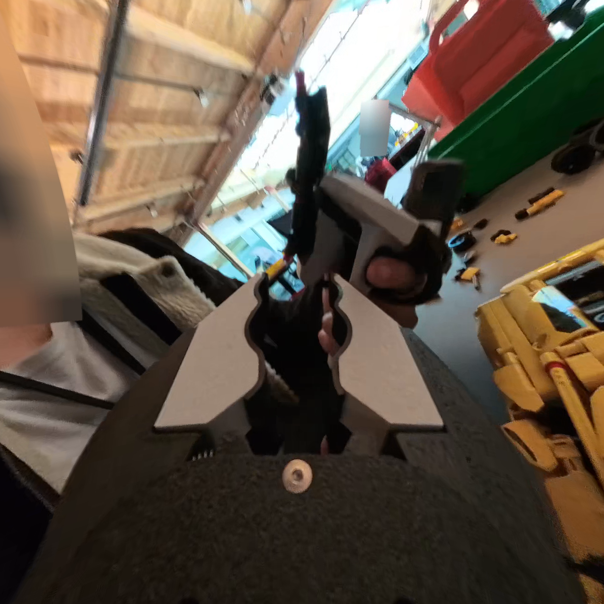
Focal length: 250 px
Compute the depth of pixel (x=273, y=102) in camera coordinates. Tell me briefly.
In camera coordinates, pixel (x=273, y=102) has a depth of 4.049 metres.
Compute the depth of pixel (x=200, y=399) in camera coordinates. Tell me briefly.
In camera coordinates, pixel (x=200, y=399) has a depth of 0.068 metres.
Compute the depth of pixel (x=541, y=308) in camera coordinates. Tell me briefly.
In camera coordinates, pixel (x=541, y=308) has a depth of 0.137 metres.
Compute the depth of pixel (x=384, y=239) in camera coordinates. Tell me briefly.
In camera coordinates, pixel (x=384, y=239) has a depth of 0.140 metres.
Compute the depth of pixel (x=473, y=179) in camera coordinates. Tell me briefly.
In camera coordinates, pixel (x=473, y=179) has a depth of 0.430 metres.
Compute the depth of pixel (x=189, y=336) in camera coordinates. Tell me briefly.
In camera coordinates, pixel (x=189, y=336) has a depth of 0.090 metres.
